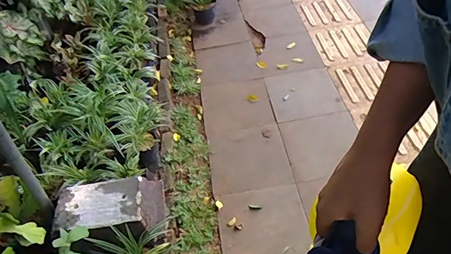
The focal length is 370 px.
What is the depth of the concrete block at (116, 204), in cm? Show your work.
Edge pixels: (55, 208), (165, 204)
True size ≈ 32.6 cm
Size in the image = sqrt((165 - 55)^2 + (208 - 204)^2) = 110 px
Distance = focal length * true size / size in the image = 370 * 32.6 / 110 = 109.7 cm
